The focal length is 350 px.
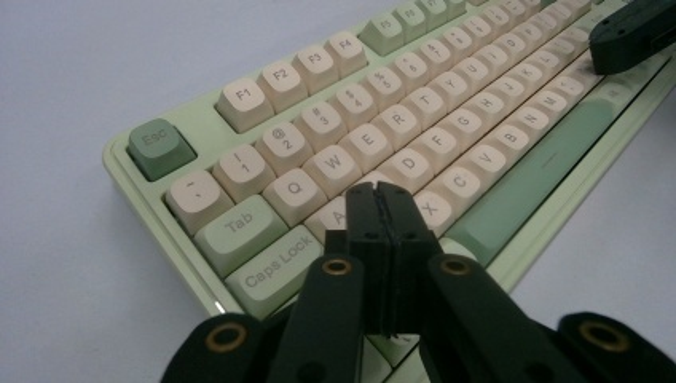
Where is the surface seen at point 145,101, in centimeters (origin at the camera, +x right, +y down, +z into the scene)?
(-10.5, -4.9, 18.7)

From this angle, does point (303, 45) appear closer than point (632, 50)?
No

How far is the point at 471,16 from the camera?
0.635 feet

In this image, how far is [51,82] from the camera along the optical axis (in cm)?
18.9

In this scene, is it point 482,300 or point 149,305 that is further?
point 149,305

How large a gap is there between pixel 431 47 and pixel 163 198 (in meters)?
0.143

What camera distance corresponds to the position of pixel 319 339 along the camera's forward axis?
5.4 centimetres

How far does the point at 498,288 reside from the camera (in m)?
0.064

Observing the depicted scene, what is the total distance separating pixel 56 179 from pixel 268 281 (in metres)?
0.122

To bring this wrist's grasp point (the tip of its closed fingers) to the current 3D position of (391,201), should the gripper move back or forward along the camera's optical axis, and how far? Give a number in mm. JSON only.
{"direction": "back", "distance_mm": 23}

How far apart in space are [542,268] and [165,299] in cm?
15.7

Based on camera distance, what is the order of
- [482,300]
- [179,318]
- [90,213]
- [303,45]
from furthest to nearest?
[303,45] → [90,213] → [179,318] → [482,300]

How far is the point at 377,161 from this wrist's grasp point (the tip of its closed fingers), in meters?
0.035

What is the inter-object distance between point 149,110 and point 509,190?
181 millimetres

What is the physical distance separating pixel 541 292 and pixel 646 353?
100 millimetres

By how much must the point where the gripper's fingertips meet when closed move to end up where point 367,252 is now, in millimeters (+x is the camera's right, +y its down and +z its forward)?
(-3, 6, -36)

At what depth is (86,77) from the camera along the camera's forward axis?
0.194 metres

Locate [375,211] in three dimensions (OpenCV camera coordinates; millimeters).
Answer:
(9, 5, 88)

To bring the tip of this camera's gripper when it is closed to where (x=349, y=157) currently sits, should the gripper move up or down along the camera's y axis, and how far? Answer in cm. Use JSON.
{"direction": "up", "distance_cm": 2.1}

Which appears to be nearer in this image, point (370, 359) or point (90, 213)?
point (370, 359)

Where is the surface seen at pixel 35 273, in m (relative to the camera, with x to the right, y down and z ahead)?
(-0.117, 0.032, 0.133)

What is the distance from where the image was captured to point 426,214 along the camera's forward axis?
0.127 metres

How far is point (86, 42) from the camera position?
210mm

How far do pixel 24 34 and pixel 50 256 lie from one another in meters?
0.160

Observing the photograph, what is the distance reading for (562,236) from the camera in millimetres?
160

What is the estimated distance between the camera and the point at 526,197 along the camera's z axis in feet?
0.453

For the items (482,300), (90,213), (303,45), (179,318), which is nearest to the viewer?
(482,300)
